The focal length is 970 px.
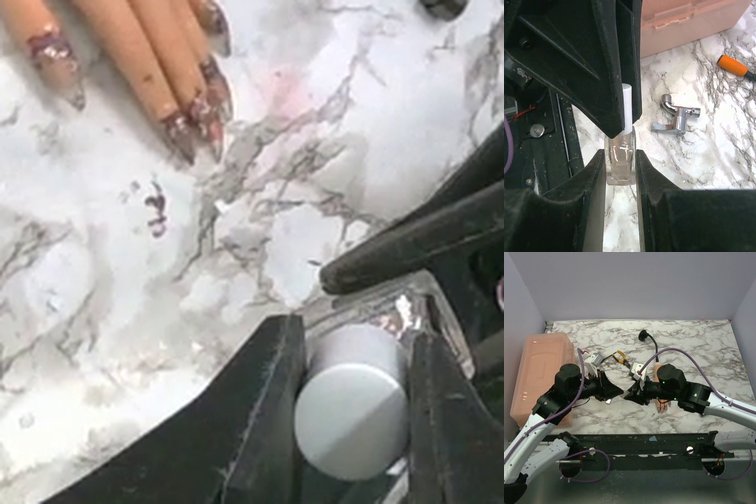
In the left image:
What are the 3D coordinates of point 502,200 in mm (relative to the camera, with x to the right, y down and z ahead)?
(40, -8, 150)

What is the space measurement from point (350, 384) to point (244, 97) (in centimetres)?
37.4

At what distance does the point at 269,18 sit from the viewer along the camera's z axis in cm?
49.8

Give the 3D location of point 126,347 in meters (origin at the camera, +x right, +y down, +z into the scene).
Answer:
(-0.052, 0.041, 0.424)

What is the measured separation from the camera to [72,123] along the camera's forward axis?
1.407 ft

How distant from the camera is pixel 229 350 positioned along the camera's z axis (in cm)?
45.1

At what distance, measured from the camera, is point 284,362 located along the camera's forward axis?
121mm

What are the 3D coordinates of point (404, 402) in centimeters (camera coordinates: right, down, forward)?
(1.8, 1.8, 11.2)

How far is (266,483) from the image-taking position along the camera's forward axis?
8.6 cm

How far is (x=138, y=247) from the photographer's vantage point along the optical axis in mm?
435

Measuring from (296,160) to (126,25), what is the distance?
115mm

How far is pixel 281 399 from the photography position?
0.109 m

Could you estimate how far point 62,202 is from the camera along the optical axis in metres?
0.420

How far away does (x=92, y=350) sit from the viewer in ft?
1.361
